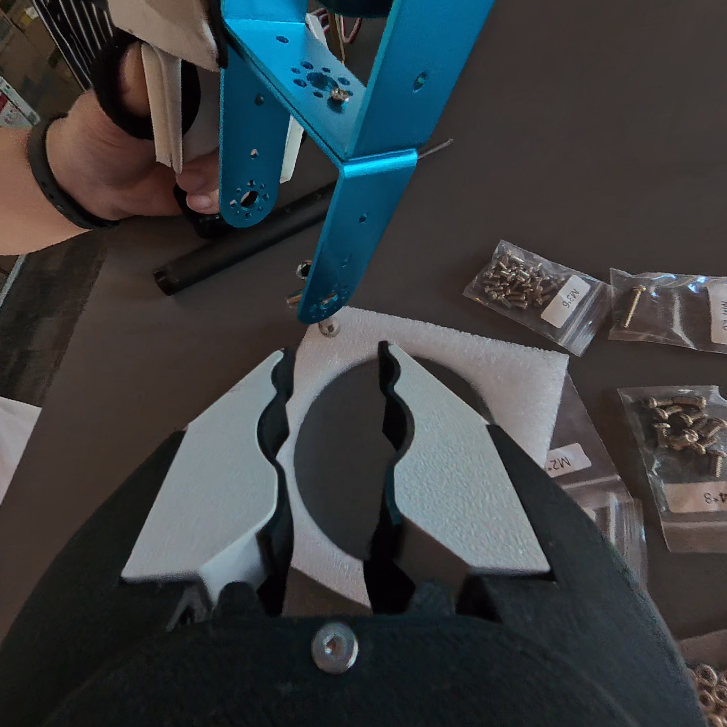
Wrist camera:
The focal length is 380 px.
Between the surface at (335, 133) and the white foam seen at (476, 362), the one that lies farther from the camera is the white foam seen at (476, 362).
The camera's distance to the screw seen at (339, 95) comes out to 9.6 cm.
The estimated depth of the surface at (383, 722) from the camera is 4.2 cm.
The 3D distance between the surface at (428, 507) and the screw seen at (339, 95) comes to 9.7 cm.
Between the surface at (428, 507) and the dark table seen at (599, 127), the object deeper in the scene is the dark table seen at (599, 127).
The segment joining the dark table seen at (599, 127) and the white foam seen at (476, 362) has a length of 16.6 cm.
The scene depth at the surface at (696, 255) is 18.8 cm.
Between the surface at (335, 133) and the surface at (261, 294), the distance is 14.0 cm.
